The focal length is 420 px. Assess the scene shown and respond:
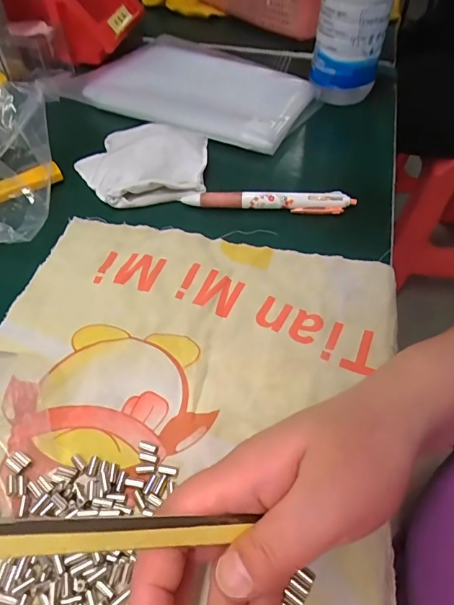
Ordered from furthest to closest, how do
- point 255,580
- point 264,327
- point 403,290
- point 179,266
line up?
point 403,290 → point 179,266 → point 264,327 → point 255,580

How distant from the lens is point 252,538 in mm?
158

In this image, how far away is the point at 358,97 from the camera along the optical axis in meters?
0.453

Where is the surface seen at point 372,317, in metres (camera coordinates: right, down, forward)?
(0.099, 0.011, 0.288)

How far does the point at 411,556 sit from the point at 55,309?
266mm

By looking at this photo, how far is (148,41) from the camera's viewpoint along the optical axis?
0.587m

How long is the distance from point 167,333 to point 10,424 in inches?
4.17

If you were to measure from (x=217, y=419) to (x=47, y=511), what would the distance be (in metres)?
0.097

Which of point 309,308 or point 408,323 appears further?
point 408,323

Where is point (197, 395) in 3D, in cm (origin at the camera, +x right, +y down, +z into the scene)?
(-1.8, 5.6, 25.2)

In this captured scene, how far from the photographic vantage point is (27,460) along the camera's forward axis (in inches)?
8.91

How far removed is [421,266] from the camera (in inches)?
43.65

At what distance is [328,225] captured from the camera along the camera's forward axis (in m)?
0.346

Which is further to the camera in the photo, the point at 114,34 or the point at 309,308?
the point at 114,34

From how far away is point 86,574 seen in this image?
19.4cm

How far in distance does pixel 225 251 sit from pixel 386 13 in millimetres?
293

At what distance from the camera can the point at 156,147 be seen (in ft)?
1.240

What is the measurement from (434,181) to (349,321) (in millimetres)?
809

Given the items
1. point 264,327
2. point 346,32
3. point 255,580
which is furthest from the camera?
point 346,32

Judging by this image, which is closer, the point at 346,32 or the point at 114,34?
the point at 346,32

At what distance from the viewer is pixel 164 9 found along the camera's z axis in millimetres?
655

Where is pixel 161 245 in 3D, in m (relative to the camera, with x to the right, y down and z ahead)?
(-0.052, -0.045, 0.332)

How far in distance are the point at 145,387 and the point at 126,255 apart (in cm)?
11.5
